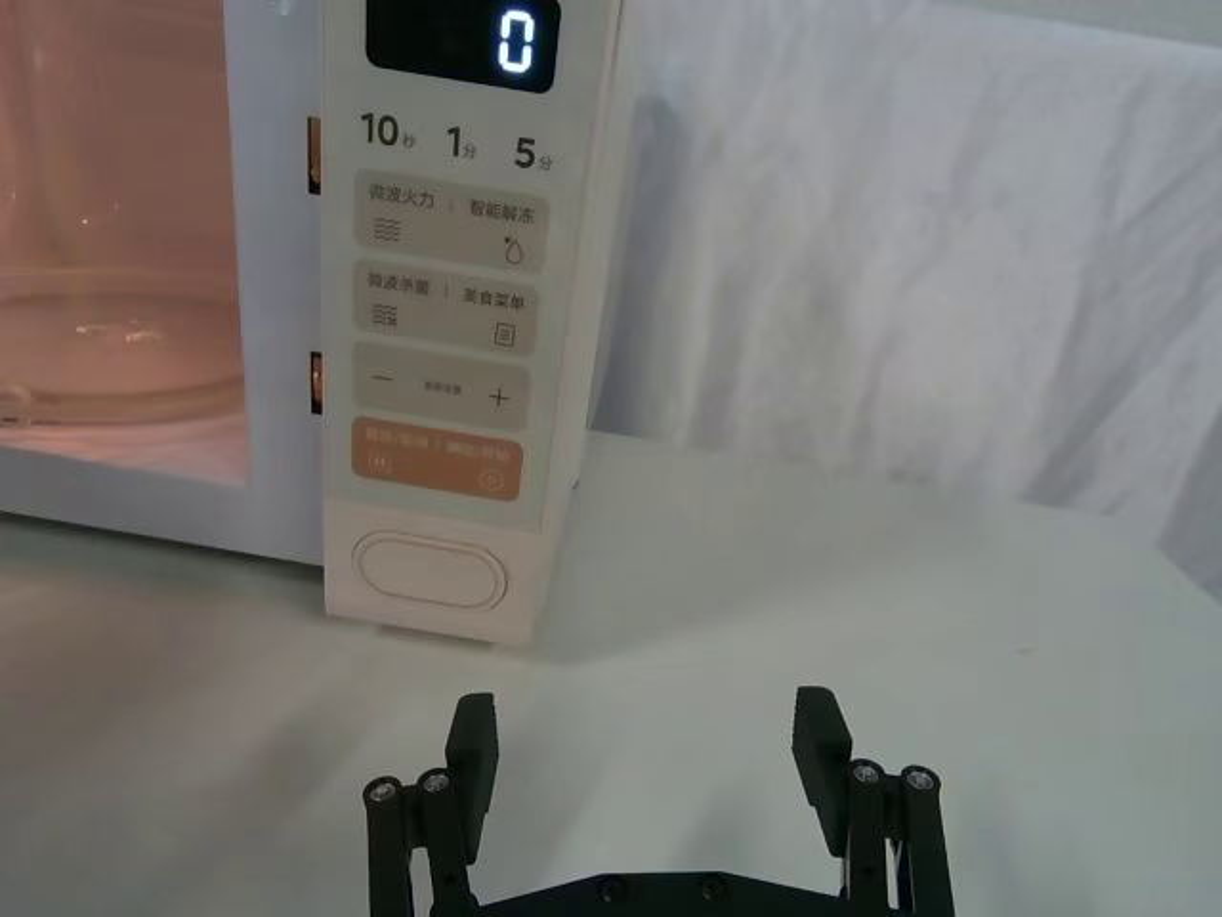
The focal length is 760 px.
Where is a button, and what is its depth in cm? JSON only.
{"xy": [413, 568], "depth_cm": 27.5}
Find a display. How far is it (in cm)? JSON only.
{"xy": [489, 42], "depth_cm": 20.1}
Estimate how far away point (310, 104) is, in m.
0.211
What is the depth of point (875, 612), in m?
0.374
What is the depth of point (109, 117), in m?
0.472
